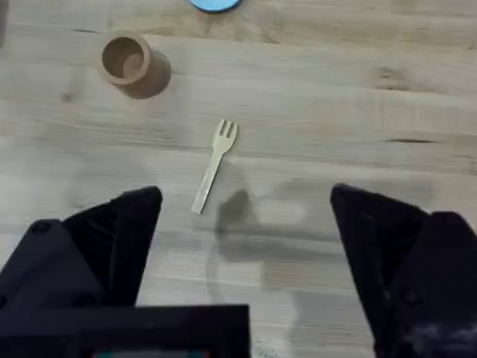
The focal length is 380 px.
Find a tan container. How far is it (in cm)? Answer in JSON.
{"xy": [134, 66], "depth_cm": 42.9}
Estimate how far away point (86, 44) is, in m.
0.453
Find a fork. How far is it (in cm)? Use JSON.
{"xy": [225, 135], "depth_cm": 43.4}
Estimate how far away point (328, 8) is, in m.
0.445
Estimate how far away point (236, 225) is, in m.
0.428
